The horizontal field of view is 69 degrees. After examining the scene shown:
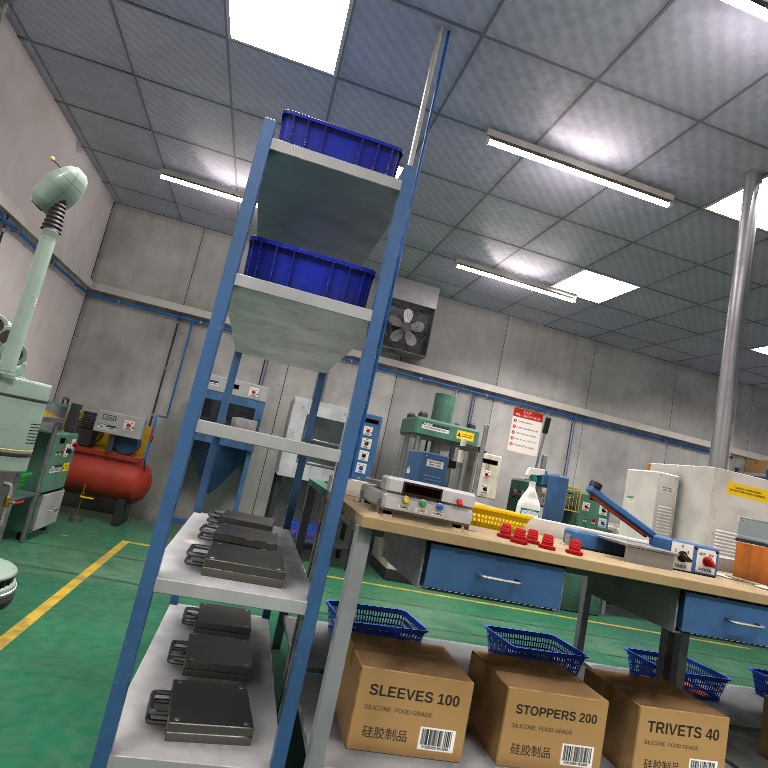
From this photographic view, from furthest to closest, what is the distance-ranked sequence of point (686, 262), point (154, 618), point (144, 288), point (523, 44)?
1. point (144, 288)
2. point (686, 262)
3. point (154, 618)
4. point (523, 44)

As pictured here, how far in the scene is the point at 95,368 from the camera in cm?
510.7

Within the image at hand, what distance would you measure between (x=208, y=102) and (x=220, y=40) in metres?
0.60

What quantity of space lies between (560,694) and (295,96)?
10.156 feet

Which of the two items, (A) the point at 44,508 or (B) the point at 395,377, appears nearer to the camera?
(A) the point at 44,508

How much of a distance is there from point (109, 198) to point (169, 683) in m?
4.72

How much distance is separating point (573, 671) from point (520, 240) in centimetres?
295.3

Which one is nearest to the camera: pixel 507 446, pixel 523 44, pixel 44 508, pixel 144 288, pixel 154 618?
pixel 523 44

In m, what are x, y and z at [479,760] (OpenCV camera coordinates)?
(0.279, 1.100, 1.625)

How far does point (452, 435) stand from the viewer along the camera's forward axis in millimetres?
5035

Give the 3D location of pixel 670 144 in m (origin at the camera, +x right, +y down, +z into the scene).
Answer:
(1.465, -1.225, 2.843)

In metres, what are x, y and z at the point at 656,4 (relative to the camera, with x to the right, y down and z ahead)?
(1.028, -1.431, 2.097)

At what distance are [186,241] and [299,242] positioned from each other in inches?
144.85

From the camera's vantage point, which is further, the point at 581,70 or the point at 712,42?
the point at 581,70

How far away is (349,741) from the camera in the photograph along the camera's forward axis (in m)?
1.53

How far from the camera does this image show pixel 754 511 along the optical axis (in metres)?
2.66

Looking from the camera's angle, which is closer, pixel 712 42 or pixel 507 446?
pixel 712 42

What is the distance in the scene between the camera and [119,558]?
359.4 cm

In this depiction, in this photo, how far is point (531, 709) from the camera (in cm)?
165.1

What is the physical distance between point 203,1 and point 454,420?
4.24m

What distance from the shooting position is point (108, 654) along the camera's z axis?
7.101ft

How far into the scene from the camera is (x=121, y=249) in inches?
206.97

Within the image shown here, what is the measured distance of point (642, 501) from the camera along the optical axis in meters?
2.85
